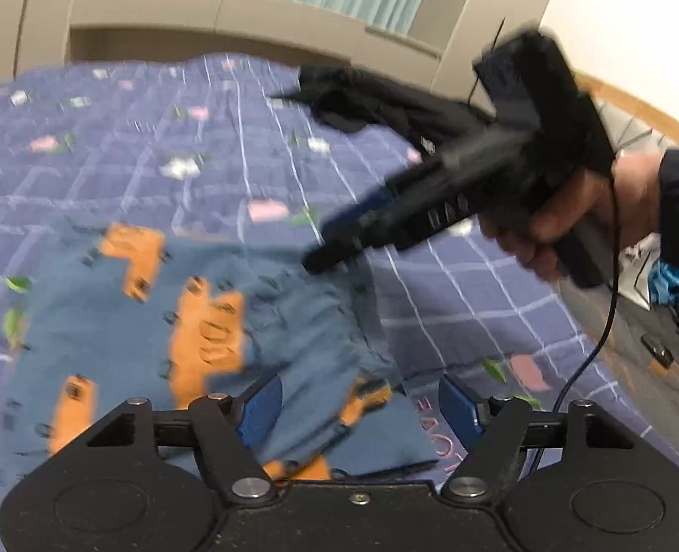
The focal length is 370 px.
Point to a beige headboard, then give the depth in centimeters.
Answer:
(257,16), 128.4 centimeters

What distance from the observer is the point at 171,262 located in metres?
0.22

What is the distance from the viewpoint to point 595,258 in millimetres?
193

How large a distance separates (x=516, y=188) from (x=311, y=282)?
124 millimetres

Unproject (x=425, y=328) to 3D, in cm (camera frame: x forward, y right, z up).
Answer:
(27.5, 6.5, -4.0)

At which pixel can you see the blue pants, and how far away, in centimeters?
[124, 317], 18.3 centimeters

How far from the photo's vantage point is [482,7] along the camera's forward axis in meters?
1.47

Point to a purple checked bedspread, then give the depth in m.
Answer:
(238, 148), 0.458 m

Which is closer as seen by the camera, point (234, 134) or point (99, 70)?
point (234, 134)

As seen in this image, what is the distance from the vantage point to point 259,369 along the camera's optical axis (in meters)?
0.17

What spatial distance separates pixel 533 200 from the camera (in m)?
0.18

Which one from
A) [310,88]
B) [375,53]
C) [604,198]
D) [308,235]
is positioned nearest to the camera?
[604,198]

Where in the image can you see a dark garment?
(370, 99)

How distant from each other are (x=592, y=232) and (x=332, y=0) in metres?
2.12

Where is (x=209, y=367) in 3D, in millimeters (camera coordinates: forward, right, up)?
(169, -64, -44)

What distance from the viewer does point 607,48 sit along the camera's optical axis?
121.6 centimetres

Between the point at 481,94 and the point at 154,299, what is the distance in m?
2.16

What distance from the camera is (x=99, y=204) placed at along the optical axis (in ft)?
0.98

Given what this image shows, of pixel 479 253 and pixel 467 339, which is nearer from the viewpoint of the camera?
pixel 467 339

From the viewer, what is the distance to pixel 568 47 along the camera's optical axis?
1.43 m

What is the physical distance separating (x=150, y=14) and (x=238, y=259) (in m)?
1.59
